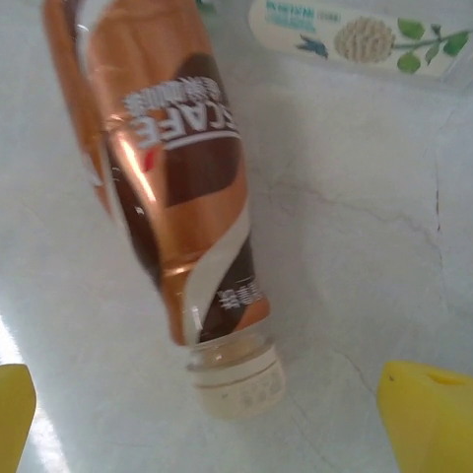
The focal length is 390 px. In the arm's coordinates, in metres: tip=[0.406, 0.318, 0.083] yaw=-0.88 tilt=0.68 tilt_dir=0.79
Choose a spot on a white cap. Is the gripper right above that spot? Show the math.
White cap: at (243, 389)
Spot straight below the gripper: (211, 368)
Gap right in the image ~ 0.010 m
Gap up in the image ~ -0.007 m
Image right, in the arm's axes = (cos(yaw), sin(yaw)) = (cos(-0.88), sin(-0.88)) = (0.637, -0.771)
Image up, in the arm's axes = (-sin(yaw), cos(yaw)) = (0.771, 0.637)
Move = gap right * image right + gap up * image up = 0.010 * (0.637, -0.771) + (-0.007) * (0.771, 0.637) = (0.001, -0.012) m
New position = tip + move = (0.406, 0.318) + (0.001, -0.012) = (0.407, 0.306) m
Distance to move = sqrt(0.001**2 + (-0.012)**2) = 0.012 m
Lined up (within 0.02 m)? 0.012 < 0.02, so yes
